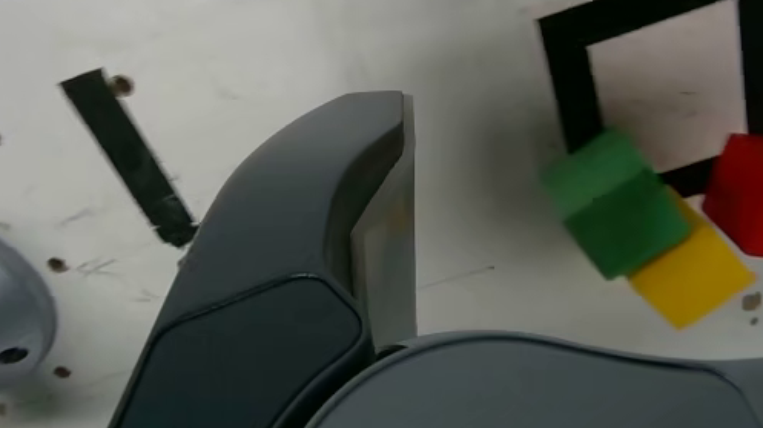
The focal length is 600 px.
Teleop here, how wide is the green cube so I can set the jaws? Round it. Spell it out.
Four centimetres.
